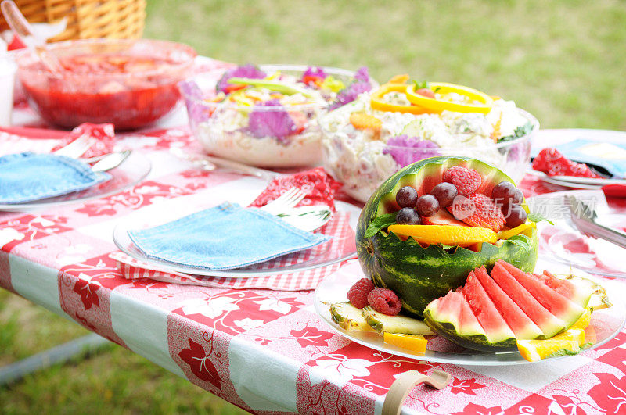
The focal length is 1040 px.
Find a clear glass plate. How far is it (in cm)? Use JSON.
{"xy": [249, 271], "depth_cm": 107.8}
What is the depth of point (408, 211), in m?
0.94
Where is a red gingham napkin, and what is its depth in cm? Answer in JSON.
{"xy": [271, 280], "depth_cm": 107.5}
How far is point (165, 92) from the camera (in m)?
1.62
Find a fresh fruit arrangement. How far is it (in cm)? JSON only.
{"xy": [485, 314], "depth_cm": 90.1}
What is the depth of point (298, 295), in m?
1.05
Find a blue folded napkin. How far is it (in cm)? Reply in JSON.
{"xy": [224, 238], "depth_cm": 111.6}
